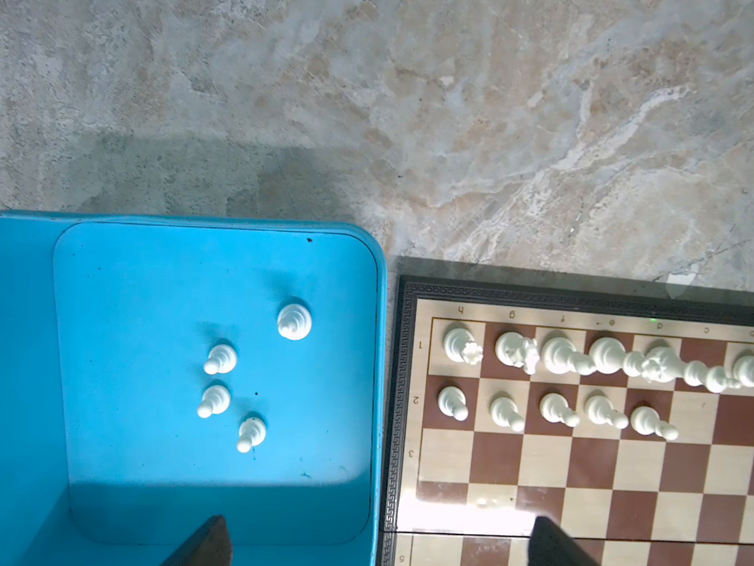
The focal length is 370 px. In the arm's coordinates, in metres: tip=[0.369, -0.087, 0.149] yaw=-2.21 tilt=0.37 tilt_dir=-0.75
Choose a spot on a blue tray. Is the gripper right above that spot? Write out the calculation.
Blue tray: at (10, 381)
Spot straight below the gripper: (364, 386)
Gap right in the image ≈ -0.174 m
Gap up in the image ≈ 0.015 m
Image right, in the arm's axes = (cos(yaw), sin(yaw)) = (cos(-2.21), sin(-2.21)) = (-0.597, -0.803)
Image up, in the arm's axes = (-sin(yaw), cos(yaw)) = (0.803, -0.597)
Move = gap right · image right + gap up · image up = -0.174 · (-0.597, -0.803) + 0.015 · (0.803, -0.597) = (0.116, 0.131) m
Target = tip + move = (0.369, -0.087) + (0.116, 0.131) = (0.485, 0.044) m
Distance to move = √(0.116² + 0.131²) = 0.175 m
Lined up (within 0.02 m)? 0.175 ≥ 0.02, so no
